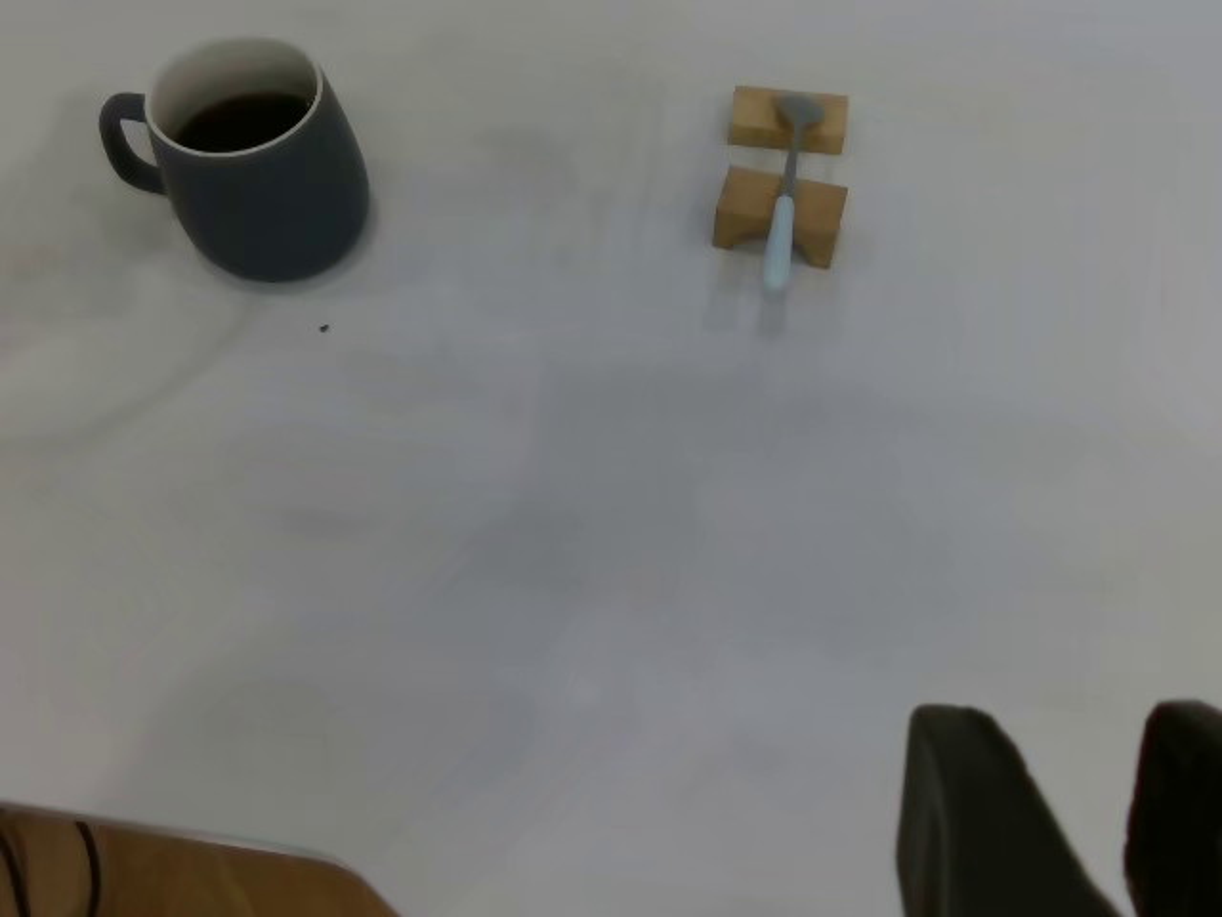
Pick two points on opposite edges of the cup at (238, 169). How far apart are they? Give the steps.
Physical size: about 9.0 cm
Opposite edges: (173, 207), (343, 111)
Apparent size = sqrt((343 - 173)^2 + (207 - 111)^2) = 195 px
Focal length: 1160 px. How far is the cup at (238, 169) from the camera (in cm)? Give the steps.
Distance = focal length * physical size / apparent size = 1160 * 9.0 / 195 = 53.5 cm
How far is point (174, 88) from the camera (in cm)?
53.5
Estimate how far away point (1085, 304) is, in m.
0.569
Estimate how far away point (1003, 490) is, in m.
0.519
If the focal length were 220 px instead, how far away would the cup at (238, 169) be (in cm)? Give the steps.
Distance = focal length * physical size / apparent size = 220 * 9.0 / 195 = 10.2 cm
